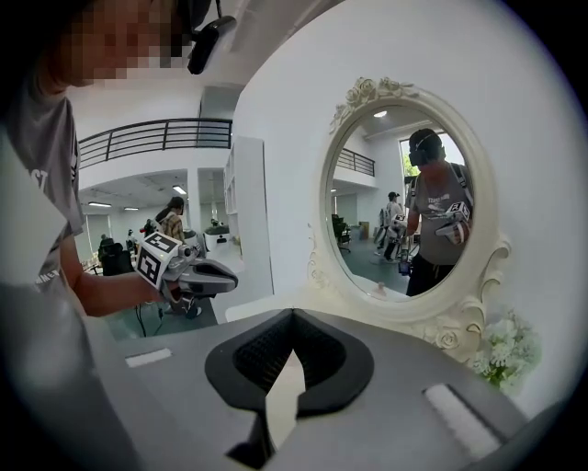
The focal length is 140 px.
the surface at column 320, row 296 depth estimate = 57.9 cm.
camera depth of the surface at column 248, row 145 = 106.1 cm.
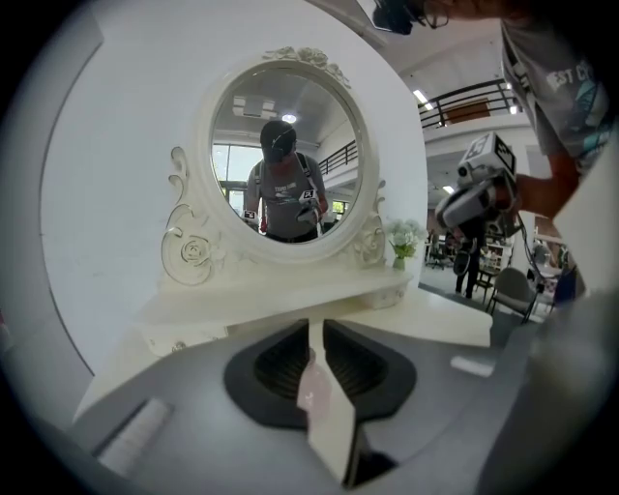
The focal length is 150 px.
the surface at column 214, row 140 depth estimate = 23.5 cm.
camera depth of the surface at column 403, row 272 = 48.5 cm.
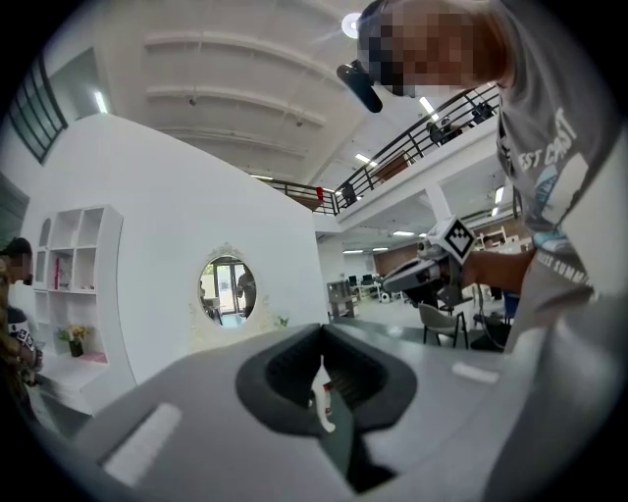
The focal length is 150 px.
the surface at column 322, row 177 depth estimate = 643.0 cm.
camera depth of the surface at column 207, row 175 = 119.7 cm.
